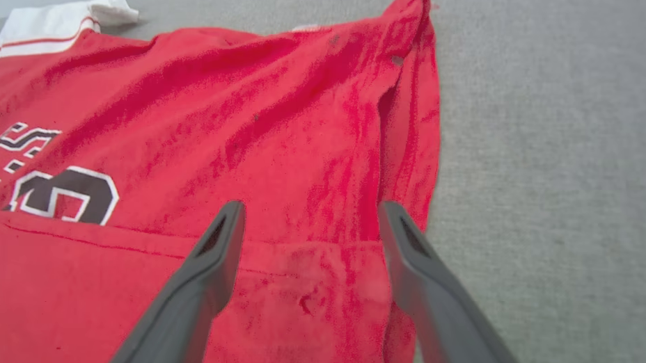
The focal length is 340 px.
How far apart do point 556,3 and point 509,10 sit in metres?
0.030

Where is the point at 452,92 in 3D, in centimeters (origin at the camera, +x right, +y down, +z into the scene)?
(6.8, -4.8, 18.4)

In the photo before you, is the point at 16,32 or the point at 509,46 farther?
the point at 16,32

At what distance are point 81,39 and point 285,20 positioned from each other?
162 mm

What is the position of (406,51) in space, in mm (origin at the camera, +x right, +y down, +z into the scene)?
(46, -73, 193)

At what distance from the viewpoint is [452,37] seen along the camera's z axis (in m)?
0.212

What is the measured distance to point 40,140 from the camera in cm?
21.6

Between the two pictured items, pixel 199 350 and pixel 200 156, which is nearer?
pixel 199 350

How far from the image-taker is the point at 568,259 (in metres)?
0.128

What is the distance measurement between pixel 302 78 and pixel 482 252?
0.404ft

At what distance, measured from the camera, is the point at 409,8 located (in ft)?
0.623

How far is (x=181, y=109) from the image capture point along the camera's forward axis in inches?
7.85

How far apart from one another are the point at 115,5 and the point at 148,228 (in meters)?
0.238

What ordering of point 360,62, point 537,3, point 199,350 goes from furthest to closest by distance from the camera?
point 537,3 > point 360,62 > point 199,350

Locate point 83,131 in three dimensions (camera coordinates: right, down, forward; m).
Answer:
(-0.148, -0.031, 0.199)

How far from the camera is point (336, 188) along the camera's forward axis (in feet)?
0.499

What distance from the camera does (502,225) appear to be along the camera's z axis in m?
0.139

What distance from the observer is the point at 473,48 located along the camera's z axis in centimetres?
20.3

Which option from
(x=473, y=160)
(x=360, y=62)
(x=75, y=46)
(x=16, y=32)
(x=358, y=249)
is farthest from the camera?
(x=16, y=32)

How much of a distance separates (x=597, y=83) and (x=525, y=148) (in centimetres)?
6.1

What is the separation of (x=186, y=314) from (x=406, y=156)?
12.1 centimetres

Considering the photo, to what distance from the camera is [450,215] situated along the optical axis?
14.4 cm

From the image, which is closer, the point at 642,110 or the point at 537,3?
the point at 642,110
